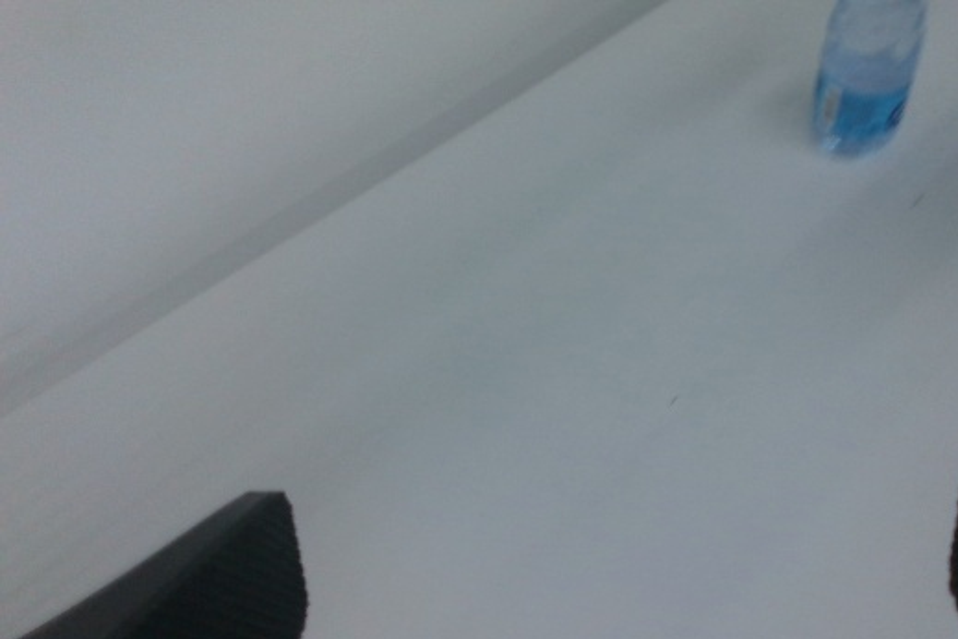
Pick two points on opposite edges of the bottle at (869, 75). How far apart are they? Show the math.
Actual span: about 6.3 cm
Edge pixels: (820, 65), (912, 84)
Apparent span = sqrt((912 - 820)^2 + (84 - 65)^2) = 94 px
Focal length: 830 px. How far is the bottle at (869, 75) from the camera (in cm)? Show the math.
Depth = focal length * actual span / apparent span = 830 * 6.3 / 94 = 55.6 cm
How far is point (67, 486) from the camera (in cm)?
50.7
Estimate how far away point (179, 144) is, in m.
0.563
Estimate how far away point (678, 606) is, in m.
0.435
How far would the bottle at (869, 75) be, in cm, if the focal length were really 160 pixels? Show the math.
Depth = focal length * actual span / apparent span = 160 * 6.3 / 94 = 10.7 cm
